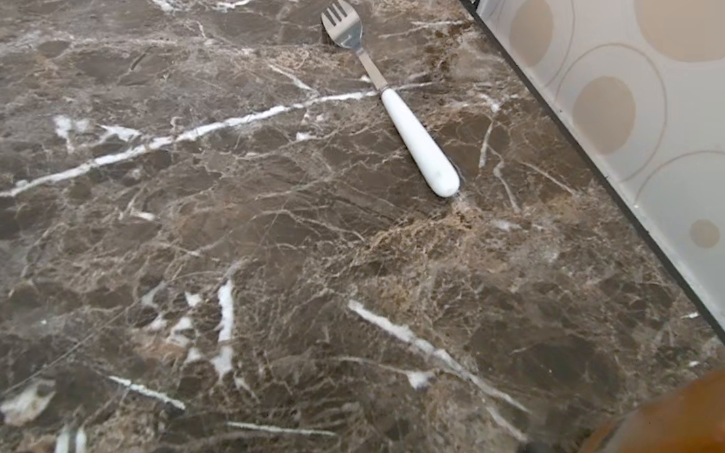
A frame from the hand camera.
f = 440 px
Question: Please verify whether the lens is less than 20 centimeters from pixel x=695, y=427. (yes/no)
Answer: yes

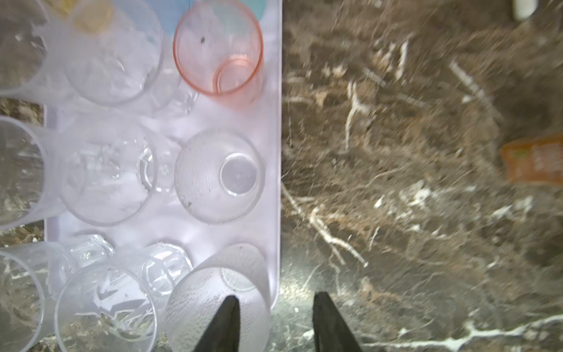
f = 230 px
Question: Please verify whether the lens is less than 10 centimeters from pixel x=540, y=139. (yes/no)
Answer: no

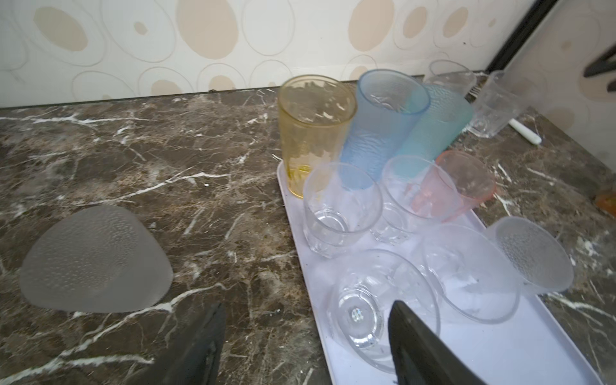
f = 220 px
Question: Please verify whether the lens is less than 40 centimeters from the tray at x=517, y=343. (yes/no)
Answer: yes

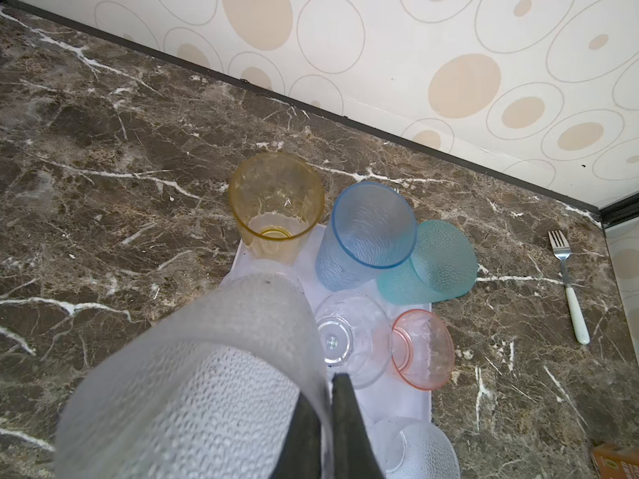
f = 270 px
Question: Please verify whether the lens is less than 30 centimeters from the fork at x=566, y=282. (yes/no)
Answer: no

